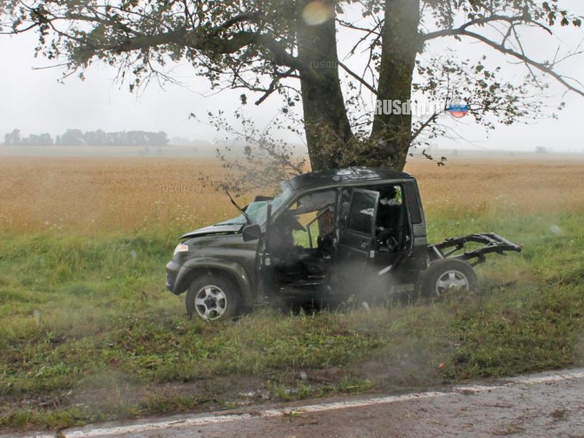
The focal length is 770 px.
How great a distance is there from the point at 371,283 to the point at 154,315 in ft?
8.00

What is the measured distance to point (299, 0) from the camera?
9.58m

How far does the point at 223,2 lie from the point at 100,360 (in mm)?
4812

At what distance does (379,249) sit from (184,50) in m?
4.20

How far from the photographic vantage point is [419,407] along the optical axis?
17.7ft

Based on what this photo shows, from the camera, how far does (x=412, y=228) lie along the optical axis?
8.74 metres

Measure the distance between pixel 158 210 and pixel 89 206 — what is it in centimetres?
220

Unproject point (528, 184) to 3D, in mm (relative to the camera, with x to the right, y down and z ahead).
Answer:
(10844, -1587, 34965)

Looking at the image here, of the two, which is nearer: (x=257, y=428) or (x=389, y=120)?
(x=257, y=428)

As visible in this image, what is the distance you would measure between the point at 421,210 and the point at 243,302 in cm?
235

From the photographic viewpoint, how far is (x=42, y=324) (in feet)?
26.1

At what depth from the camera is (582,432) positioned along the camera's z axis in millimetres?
4912

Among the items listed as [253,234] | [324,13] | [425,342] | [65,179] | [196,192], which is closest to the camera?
[425,342]

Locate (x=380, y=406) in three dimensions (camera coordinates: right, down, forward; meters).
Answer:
(0.62, 1.31, 5.42)

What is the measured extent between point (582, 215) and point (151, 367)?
14508 mm

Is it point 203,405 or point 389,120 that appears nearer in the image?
point 203,405

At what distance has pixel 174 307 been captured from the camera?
931 centimetres

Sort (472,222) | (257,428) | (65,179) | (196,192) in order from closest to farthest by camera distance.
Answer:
(257,428) → (472,222) → (196,192) → (65,179)

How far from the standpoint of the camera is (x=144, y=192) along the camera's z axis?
2254 cm

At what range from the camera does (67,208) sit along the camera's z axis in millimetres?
17992

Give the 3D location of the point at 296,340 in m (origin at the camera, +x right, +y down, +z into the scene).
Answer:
(0.04, 1.11, 7.11)

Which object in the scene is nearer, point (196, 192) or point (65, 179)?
point (196, 192)

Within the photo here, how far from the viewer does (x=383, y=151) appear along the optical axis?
11195mm
